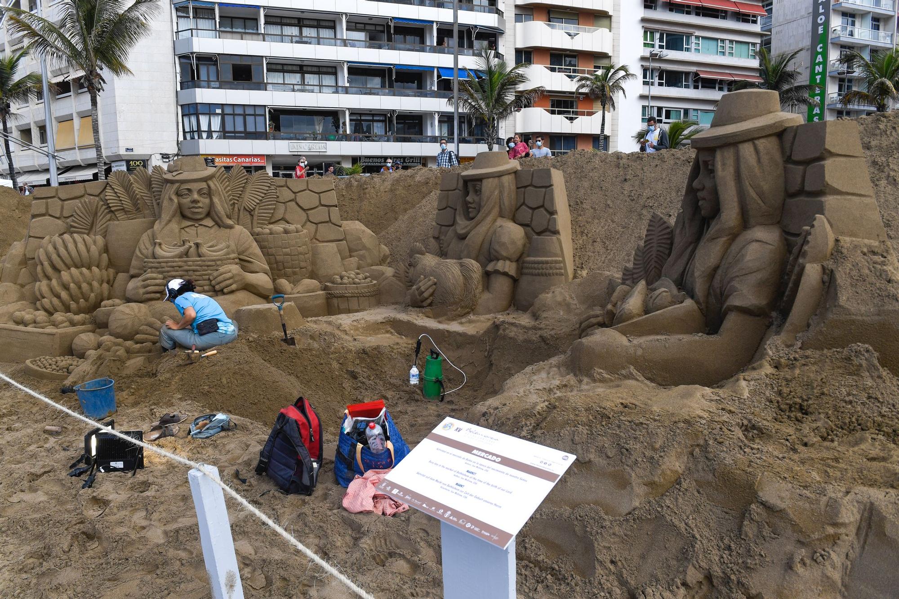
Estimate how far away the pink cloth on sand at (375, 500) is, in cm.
356.8
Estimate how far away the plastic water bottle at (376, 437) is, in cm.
383.4
